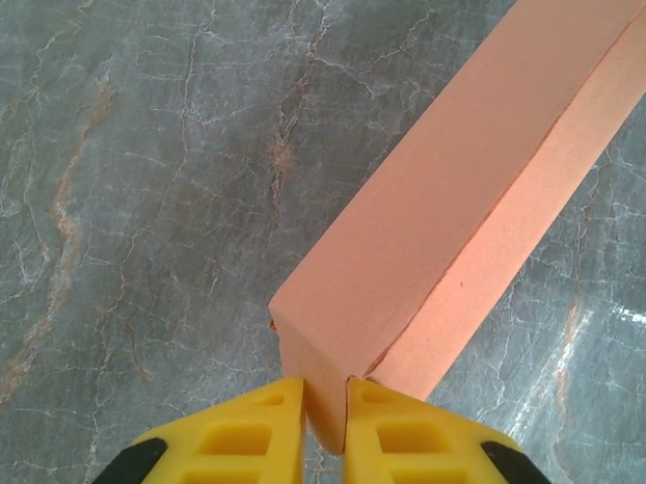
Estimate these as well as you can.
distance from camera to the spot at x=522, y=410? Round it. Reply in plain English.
The camera sees the spot at x=522, y=410 at a depth of 19 cm.

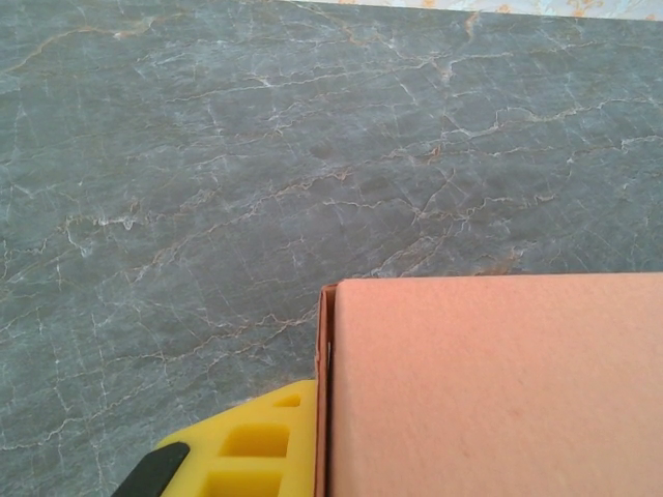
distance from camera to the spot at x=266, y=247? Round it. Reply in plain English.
The camera sees the spot at x=266, y=247 at a depth of 22 cm.

